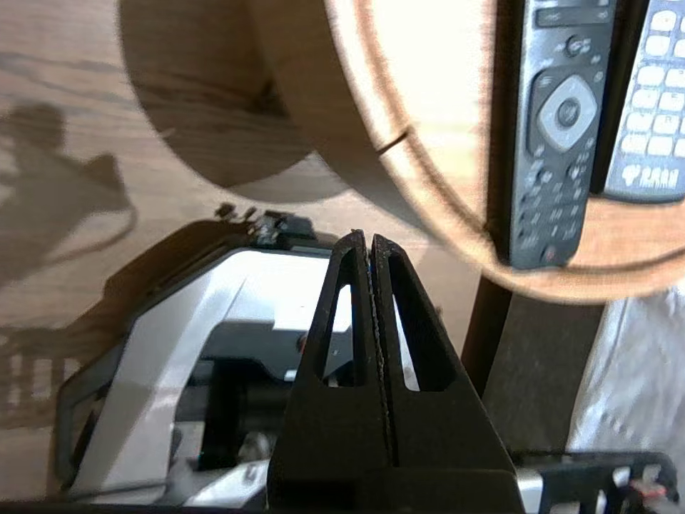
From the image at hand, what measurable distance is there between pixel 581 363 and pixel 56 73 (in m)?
0.895

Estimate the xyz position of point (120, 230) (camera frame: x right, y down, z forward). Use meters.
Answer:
(-0.364, -0.043, 0.752)

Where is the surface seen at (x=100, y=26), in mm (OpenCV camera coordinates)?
(-350, -335, 662)

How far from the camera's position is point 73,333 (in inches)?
30.72

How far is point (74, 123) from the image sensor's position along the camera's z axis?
0.684 meters

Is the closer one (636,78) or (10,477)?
(636,78)

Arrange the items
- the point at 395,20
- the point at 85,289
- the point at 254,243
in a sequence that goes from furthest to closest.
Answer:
the point at 85,289 > the point at 254,243 > the point at 395,20

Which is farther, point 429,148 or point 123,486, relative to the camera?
point 123,486

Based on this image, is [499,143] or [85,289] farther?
[85,289]

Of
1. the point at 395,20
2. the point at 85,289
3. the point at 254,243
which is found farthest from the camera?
the point at 85,289

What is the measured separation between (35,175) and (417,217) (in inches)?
26.86

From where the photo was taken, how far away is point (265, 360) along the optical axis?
2.046 ft

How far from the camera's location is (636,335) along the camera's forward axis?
2.130ft

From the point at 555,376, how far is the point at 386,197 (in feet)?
2.179

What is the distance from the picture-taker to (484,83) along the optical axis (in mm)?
219

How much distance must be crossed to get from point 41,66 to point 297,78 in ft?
1.951

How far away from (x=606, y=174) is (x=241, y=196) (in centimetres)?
64.6

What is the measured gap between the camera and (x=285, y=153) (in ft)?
2.648

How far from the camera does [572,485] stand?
0.504 metres

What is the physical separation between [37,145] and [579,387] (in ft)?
2.952

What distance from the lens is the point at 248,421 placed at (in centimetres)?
69.8

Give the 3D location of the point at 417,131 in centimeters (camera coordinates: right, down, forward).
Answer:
(3.5, -5.8, 21.5)

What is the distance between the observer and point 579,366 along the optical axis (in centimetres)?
72.4
